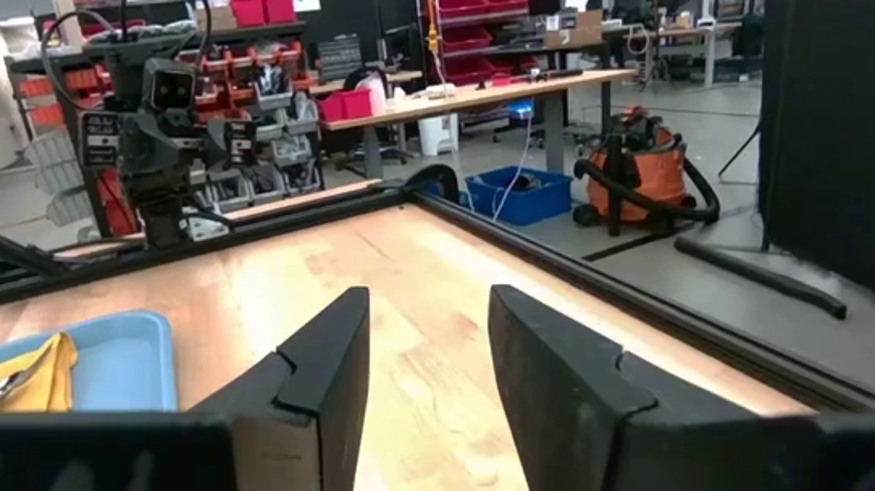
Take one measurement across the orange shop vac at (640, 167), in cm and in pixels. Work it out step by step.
Actual size ≈ 56.4 cm
Opposite edges: (632, 107), (648, 224)
Size in pixels = √((648 - 632)² + (224 - 107)²) = 118 px
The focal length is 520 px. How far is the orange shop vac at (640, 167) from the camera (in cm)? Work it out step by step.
Depth = focal length × actual size / size in pixels = 520 × 56.4 / 118 = 248.5 cm
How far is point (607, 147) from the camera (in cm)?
252.7
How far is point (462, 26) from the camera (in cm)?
367.6
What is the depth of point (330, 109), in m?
2.394
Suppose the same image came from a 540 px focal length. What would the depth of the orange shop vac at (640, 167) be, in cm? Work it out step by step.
Depth = focal length × actual size / size in pixels = 540 × 56.4 / 118 = 258.1 cm
